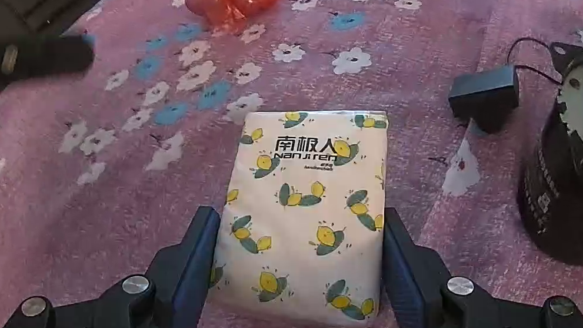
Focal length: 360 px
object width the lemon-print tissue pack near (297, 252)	5.0 centimetres
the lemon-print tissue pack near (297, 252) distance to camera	10.1 centimetres
